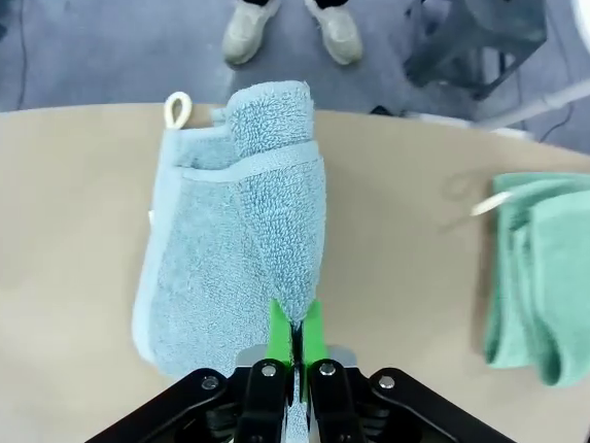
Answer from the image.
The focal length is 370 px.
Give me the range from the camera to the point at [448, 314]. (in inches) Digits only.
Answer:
11.4
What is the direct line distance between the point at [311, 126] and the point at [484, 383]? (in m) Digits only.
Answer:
0.297
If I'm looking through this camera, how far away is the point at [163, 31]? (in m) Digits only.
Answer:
1.132
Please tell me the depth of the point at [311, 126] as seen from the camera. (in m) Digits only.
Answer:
0.137
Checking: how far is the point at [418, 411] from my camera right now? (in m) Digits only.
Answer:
0.084
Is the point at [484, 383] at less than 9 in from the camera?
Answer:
No
